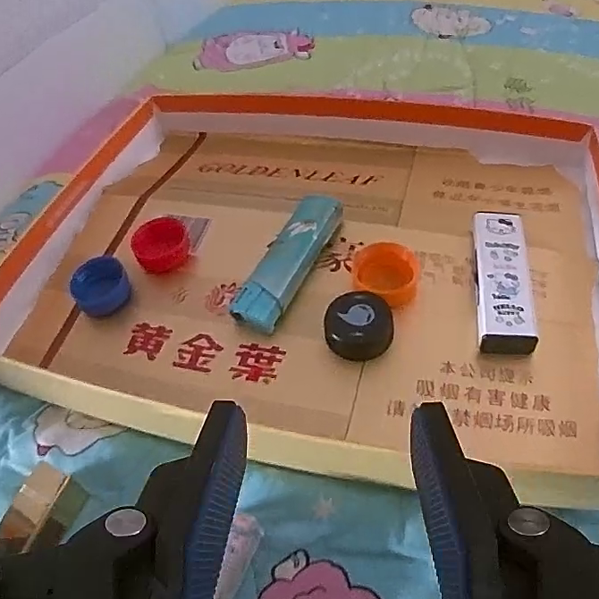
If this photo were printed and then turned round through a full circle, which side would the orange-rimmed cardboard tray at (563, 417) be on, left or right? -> Right.
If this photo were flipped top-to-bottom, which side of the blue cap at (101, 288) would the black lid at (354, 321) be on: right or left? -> Right.
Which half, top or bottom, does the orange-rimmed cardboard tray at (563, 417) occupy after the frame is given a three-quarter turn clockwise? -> Top.
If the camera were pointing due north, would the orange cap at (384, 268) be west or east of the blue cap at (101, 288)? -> East.
